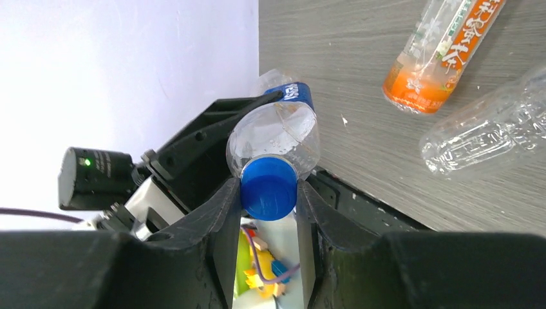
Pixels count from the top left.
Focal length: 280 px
[request] If you packed items into a bag while scanning the picture left to right, would the orange bottle at <456, 22> go in after the blue cap at <270, 176>?
[reply] Yes
[request] Splitting the picture with one vertical line so the orange bottle at <456, 22> and the blue cap at <270, 176> land on different sides, which side gets the blue cap at <270, 176>: right or left?
[reply] Left
[request] If a horizontal line sweeps up the photo from its bottom edge, which would it touch first, the blue cap at <270, 176> or the orange bottle at <456, 22>?
[reply] The blue cap
